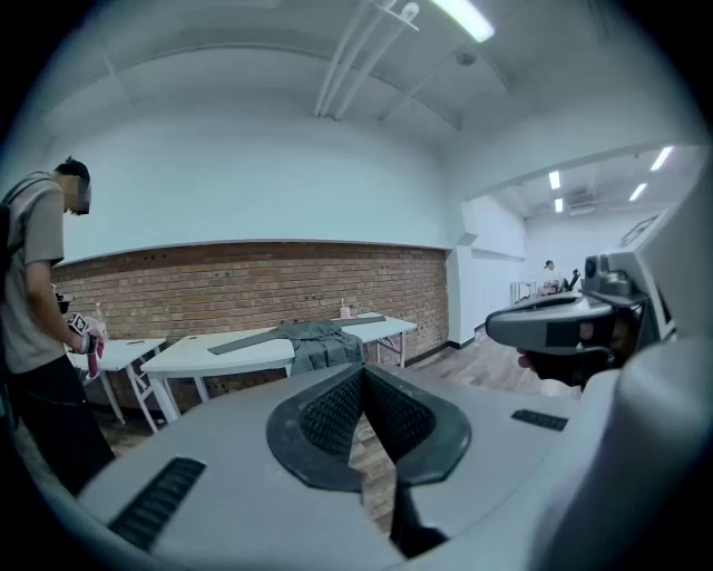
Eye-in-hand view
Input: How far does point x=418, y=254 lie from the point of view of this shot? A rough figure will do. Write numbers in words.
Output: One hundred ninety-eight centimetres.
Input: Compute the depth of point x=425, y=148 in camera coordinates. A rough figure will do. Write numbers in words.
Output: One hundred ninety-six centimetres.
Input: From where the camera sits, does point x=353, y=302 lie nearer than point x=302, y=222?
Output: No.
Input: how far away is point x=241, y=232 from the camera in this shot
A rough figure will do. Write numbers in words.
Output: One hundred centimetres.
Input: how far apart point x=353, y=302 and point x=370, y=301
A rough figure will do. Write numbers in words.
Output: Eighteen centimetres.
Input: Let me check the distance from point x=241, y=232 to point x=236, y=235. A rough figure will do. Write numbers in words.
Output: Four centimetres.
